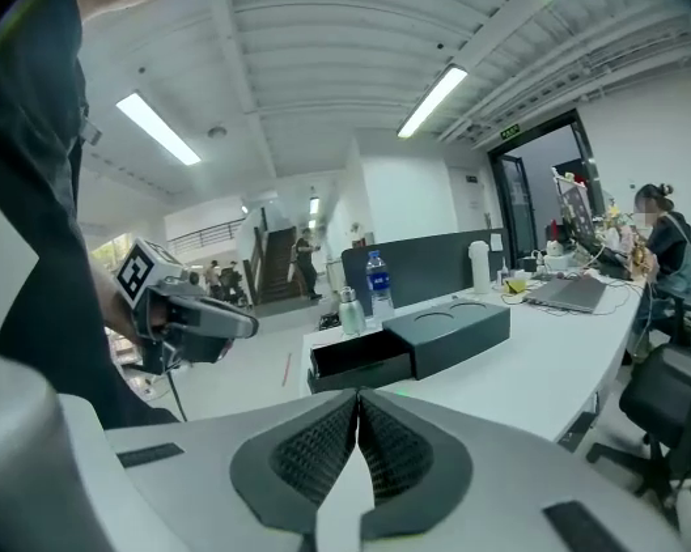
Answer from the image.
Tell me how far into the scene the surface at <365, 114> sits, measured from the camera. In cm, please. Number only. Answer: 230.5
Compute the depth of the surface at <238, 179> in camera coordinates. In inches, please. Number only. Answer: 126.1
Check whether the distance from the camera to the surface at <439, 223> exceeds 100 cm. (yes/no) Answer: Yes
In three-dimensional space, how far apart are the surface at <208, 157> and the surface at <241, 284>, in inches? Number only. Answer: 91.0
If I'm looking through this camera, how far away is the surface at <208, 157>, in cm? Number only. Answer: 234.2
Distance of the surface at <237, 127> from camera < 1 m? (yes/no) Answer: No
